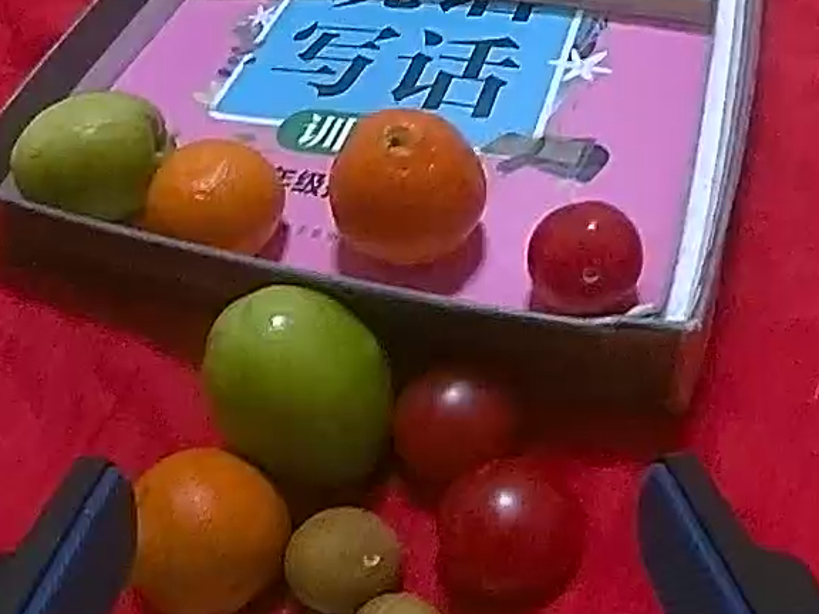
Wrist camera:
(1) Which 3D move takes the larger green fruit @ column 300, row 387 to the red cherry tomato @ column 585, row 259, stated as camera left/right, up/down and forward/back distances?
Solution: 6.6 cm right, then 2.8 cm up, then 1.2 cm forward
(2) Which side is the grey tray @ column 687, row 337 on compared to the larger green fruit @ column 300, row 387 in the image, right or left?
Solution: Right
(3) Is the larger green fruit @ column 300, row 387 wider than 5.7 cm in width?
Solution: No
